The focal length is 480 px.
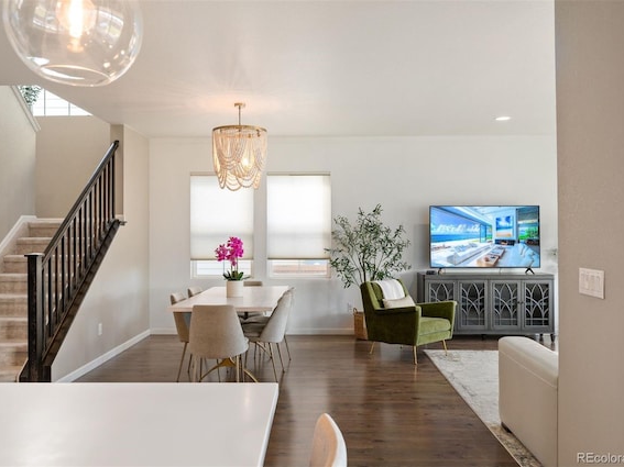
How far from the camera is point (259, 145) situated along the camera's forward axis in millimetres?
4680

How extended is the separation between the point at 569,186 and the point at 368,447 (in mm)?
1946

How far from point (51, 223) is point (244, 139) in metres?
3.01

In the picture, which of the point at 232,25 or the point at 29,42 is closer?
the point at 29,42

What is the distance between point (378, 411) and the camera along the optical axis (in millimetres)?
3675

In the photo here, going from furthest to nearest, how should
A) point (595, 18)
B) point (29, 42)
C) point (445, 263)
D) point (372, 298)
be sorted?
point (445, 263), point (372, 298), point (595, 18), point (29, 42)

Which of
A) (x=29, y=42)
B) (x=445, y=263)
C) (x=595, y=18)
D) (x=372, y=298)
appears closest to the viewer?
(x=29, y=42)

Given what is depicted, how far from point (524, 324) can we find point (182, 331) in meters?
4.37

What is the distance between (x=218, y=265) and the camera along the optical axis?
6802 mm

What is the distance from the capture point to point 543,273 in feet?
21.7

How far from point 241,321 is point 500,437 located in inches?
101

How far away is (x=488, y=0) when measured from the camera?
2.84 m

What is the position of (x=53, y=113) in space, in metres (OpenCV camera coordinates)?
(-3.77, -1.75, 6.85)

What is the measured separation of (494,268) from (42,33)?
20.6ft

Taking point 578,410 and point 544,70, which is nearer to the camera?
point 578,410

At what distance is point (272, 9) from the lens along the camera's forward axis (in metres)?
2.90

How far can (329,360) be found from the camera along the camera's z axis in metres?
5.23

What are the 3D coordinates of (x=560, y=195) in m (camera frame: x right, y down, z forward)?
(1.21, -0.19, 2.37)

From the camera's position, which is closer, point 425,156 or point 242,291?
point 242,291

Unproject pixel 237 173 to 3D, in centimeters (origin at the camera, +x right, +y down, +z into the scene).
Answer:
(-74, -59, 467)

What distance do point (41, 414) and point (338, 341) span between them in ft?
17.1

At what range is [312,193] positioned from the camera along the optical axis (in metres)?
6.77

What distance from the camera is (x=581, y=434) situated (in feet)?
7.12
